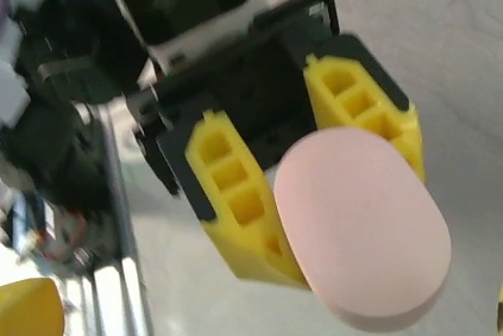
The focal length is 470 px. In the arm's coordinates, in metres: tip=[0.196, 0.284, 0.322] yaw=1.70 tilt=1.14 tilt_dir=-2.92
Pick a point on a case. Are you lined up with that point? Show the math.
Case: pixel (363, 231)
Where the gripper would land if lowered straight down: below the picture
Offset right in the picture: about 0.018 m
Offset up in the picture: about 0.026 m
Picture right, in the arm's axes = (cos(yaw), sin(yaw)) = (cos(1.70), sin(1.70)) = (-0.129, 0.992)
Picture up, in the arm's axes = (-sin(yaw), cos(yaw)) = (-0.992, -0.129)
Move = offset right * picture right + offset up * picture up = 0.018 * (-0.129, 0.992) + 0.026 * (-0.992, -0.129) = (-0.028, 0.015) m
New position = tip + move = (0.196, 0.284) + (-0.028, 0.015) = (0.168, 0.299) m
Distance to move = sqrt((-0.028)^2 + 0.015^2) = 0.032 m
Lined up (within 0.02 m)? 0.032 >= 0.02, so no
